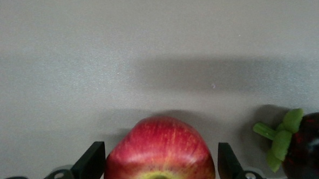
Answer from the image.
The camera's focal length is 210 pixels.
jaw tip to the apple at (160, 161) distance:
48 millimeters.
